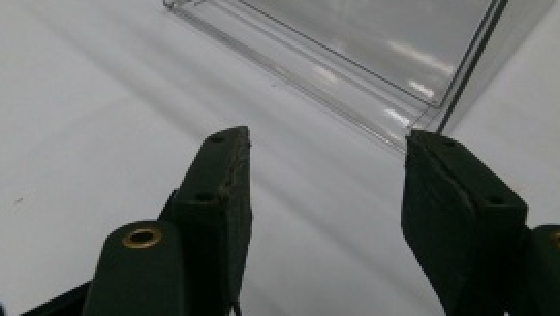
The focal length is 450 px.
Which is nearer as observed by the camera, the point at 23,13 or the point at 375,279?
the point at 375,279

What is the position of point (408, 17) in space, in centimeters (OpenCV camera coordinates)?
(7.3, -8.0, 25.3)

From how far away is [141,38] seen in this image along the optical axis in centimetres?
22.4

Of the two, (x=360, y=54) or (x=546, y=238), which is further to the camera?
(x=360, y=54)

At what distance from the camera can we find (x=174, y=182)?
17.1cm

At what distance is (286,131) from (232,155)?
0.103 metres

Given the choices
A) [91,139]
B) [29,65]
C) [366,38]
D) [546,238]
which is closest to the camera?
[546,238]

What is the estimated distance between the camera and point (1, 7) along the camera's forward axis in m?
0.231

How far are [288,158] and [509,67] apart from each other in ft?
0.451

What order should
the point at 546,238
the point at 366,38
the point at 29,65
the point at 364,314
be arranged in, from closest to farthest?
1. the point at 546,238
2. the point at 364,314
3. the point at 29,65
4. the point at 366,38

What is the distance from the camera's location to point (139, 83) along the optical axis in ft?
0.665

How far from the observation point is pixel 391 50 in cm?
23.2

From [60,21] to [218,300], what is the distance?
202mm

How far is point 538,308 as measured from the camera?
65mm

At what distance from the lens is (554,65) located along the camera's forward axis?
0.238 m

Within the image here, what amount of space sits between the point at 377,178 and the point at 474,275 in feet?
0.347

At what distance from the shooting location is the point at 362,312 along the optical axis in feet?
0.474

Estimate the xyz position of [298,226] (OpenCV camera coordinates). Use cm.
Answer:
(0.7, 2.5, 16.3)

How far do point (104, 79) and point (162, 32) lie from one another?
0.140ft

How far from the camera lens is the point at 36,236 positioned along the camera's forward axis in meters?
0.152

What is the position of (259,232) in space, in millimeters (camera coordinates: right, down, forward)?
(-7, 26, 160)

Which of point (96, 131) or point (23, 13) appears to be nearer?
point (96, 131)

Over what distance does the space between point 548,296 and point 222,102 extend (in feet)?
0.520
